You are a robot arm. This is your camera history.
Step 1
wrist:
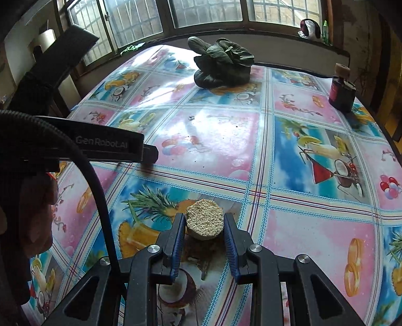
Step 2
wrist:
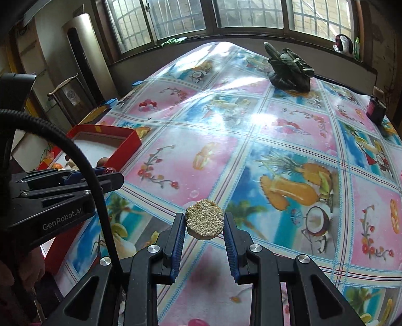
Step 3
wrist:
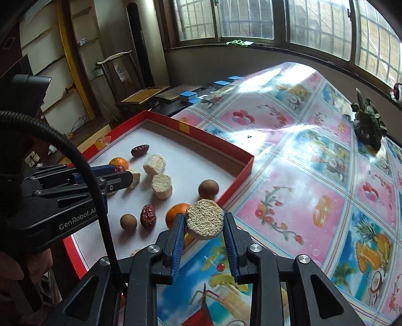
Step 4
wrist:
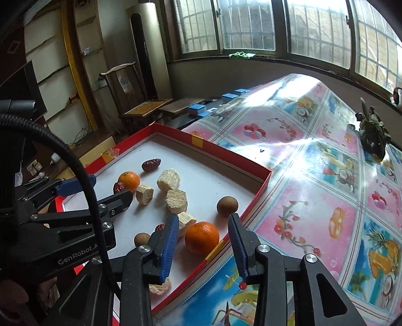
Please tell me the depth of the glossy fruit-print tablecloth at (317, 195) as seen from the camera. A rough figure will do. About 19 centimeters.
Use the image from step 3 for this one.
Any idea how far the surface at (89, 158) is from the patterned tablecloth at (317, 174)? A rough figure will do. Estimated: 42 centimeters.
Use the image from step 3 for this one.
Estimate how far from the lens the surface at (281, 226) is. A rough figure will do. Somewhere near 16 centimeters.
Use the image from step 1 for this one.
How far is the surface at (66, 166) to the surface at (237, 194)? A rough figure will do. Just about 31 centimeters.
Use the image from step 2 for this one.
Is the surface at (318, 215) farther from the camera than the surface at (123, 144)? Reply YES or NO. NO
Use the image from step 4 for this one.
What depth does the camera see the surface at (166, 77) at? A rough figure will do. 172 centimeters or so.
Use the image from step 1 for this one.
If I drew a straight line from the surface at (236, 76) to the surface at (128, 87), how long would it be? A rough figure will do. Around 26 centimeters, point to point.
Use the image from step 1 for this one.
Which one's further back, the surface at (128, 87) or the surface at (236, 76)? It would be the surface at (128, 87).
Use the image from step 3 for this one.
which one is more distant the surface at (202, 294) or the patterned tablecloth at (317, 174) The patterned tablecloth at (317, 174) is further away.
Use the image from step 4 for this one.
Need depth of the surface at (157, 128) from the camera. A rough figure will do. That's 34 centimeters.
